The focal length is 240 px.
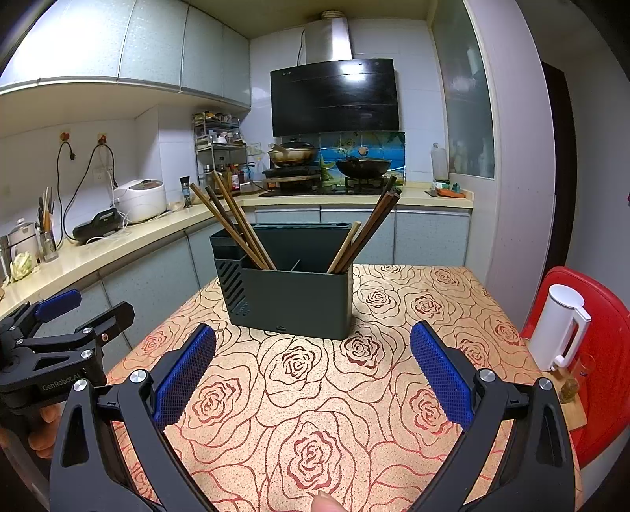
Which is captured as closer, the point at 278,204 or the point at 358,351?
the point at 358,351

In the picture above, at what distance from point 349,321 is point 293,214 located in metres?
0.928

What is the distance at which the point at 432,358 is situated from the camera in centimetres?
8.1

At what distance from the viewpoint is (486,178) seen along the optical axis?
776mm

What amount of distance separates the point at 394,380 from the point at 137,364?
0.392 m

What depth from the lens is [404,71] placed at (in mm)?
1211

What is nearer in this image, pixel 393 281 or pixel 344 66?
pixel 393 281

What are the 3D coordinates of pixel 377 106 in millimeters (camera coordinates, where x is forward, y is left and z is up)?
(1278, -409, 962)

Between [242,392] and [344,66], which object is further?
[344,66]

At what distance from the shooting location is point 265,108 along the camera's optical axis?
5.156 ft

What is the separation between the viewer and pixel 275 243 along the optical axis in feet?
1.221

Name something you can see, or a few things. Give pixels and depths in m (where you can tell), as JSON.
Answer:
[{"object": "rose-patterned table", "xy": [315, 414], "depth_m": 0.235}, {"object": "red chair", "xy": [606, 355]}, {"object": "dark grey utensil holder", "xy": [291, 299], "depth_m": 0.349}, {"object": "white kettle", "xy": [559, 327]}, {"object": "small glass", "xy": [575, 378]}]

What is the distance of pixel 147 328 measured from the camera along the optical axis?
0.701 meters

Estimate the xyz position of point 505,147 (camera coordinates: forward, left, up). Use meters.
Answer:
(0.605, -0.700, 0.402)

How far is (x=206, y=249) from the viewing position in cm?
103.5

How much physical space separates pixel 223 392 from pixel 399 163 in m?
1.627

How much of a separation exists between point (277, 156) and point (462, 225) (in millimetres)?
1075

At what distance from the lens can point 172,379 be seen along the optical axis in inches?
2.50
